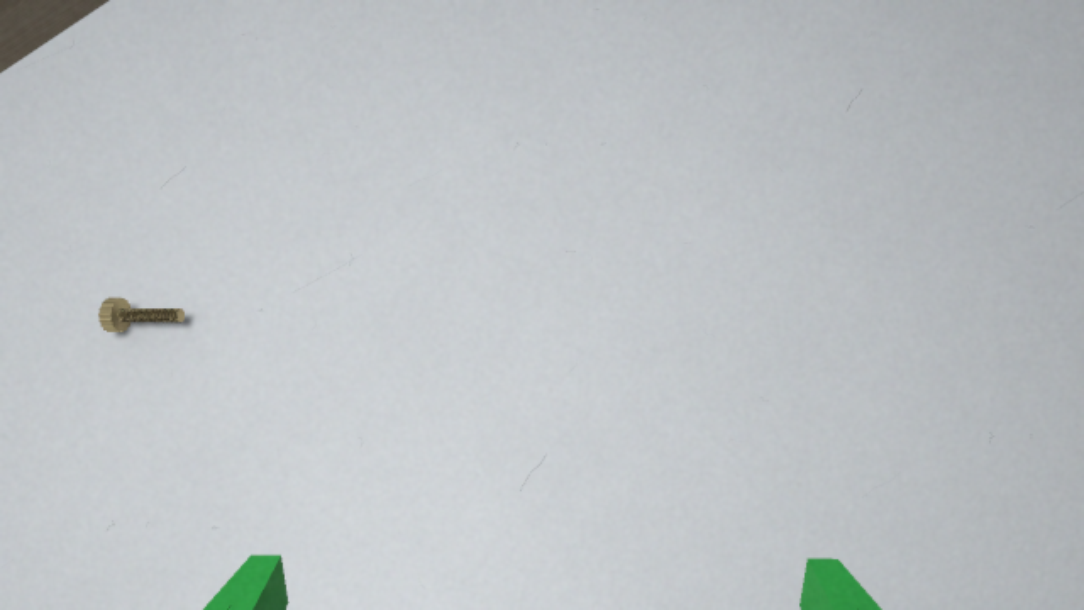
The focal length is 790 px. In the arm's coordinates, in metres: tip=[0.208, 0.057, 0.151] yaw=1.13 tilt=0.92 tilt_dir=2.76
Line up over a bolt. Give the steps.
Bolt: at (122, 314)
Going straight down, the gripper lands: below the image
Offset right in the image ≈ -0.185 m
Offset up in the image ≈ 0.135 m
Image right, in the arm's axes = (cos(yaw), sin(yaw)) = (cos(1.13), sin(1.13)) = (0.427, 0.904)
Image up, in the arm's axes = (-sin(yaw), cos(yaw)) = (-0.904, 0.427)
Move = offset right × image right + offset up × image up = -0.185 × (0.427, 0.904) + 0.135 × (-0.904, 0.427) = (-0.201, -0.110) m
Goal = tip + move = (0.208, 0.057) + (-0.201, -0.110) = (0.007, -0.053) m
Length of the move = √((-0.201)² + (-0.110)²) = 0.229 m
Already lined up (within 0.02 m)? 0.229 ≥ 0.02, so no
